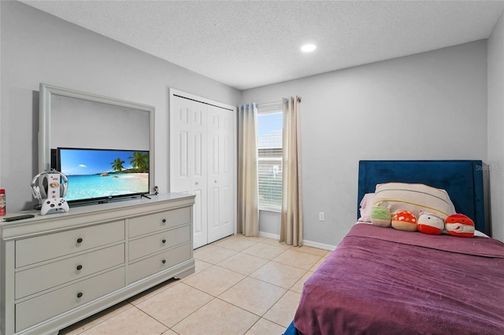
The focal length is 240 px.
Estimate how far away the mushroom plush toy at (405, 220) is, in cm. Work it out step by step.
Edges: (391, 221), (417, 221)
True size ≈ 23.1 cm
Size in pixels = 417 - 391 = 26 px
Distance from the camera = focal length × true size / size in pixels = 240 × 23.1 / 26 = 213.2 cm
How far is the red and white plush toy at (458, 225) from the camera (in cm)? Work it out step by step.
Edges: (444, 226), (474, 226)
True size ≈ 25.1 cm
Size in pixels = 474 - 444 = 30 px
Distance from the camera = focal length × true size / size in pixels = 240 × 25.1 / 30 = 200.8 cm
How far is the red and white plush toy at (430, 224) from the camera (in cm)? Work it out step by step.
Edges: (417, 223), (444, 223)
True size ≈ 23.4 cm
Size in pixels = 444 - 417 = 27 px
Distance from the camera = focal length × true size / size in pixels = 240 × 23.4 / 27 = 208.0 cm
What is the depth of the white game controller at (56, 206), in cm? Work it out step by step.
Edges: (40, 210), (69, 206)
True size ≈ 21.7 cm
Size in pixels = √((69 - 40)² + (210 - 206)²) = 29 px
Distance from the camera = focal length × true size / size in pixels = 240 × 21.7 / 29 = 179.6 cm
